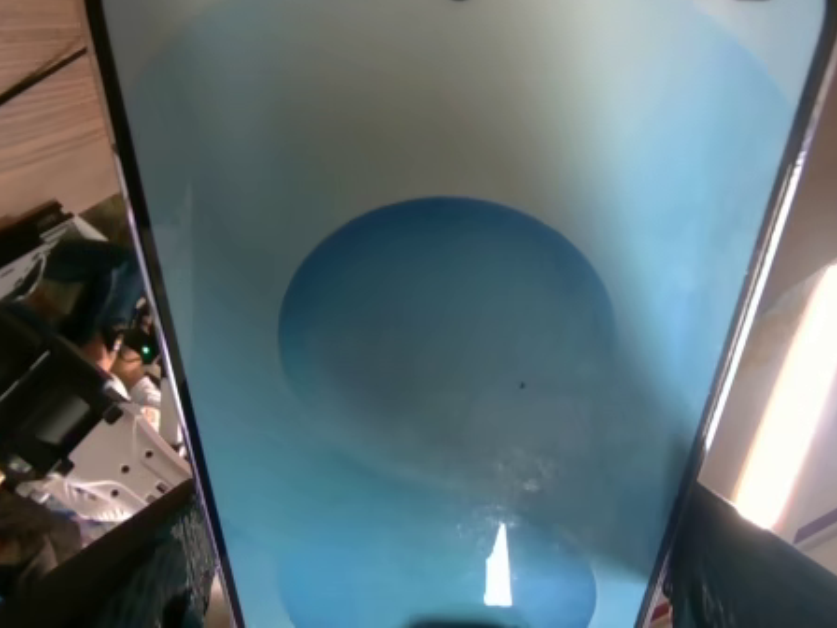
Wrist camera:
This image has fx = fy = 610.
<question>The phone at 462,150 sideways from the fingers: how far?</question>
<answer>3 mm to the right</answer>
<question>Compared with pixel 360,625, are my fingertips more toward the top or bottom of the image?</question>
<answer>top</answer>
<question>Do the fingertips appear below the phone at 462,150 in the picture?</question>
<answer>yes</answer>
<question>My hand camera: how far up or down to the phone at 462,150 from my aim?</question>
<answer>57 mm up</answer>
